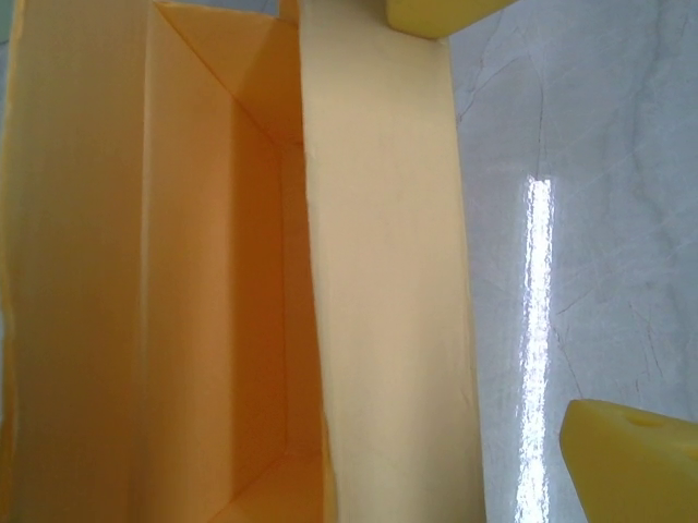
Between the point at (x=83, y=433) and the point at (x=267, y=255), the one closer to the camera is the point at (x=83, y=433).
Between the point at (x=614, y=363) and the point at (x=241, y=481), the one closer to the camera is the point at (x=241, y=481).
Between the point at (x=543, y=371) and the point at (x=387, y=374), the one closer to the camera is the point at (x=387, y=374).
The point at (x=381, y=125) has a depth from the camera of 10 cm.
